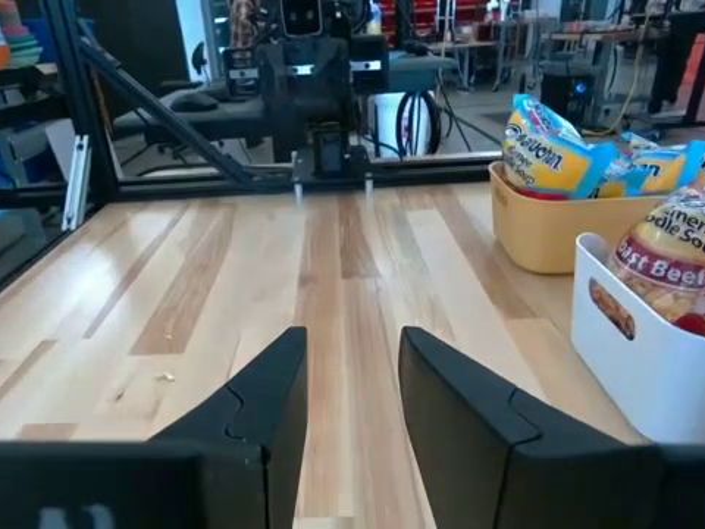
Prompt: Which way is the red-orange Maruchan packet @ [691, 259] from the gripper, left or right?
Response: The red-orange Maruchan packet @ [691, 259]? right.

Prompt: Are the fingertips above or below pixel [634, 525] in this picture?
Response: The fingertips appear above pixel [634, 525] in the picture.

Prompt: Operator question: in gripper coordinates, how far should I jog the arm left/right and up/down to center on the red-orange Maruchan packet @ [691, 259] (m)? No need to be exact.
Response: It's 0.21 m to the right and 0.04 m down in the gripper's frame.

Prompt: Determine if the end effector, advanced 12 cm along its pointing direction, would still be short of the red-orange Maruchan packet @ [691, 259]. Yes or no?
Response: Yes

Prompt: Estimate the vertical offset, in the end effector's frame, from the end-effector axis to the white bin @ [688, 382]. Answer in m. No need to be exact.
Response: For the arm to point straight at the white bin @ [688, 382], its up/down shift in the tool frame is 0.09 m down.

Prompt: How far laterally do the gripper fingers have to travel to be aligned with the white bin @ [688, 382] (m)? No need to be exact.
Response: Probably 0.19 m to the right.

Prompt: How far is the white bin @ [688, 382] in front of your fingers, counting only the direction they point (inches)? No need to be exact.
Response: That'd be 4 in.

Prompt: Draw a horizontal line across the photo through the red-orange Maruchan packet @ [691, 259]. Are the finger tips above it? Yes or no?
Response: No.

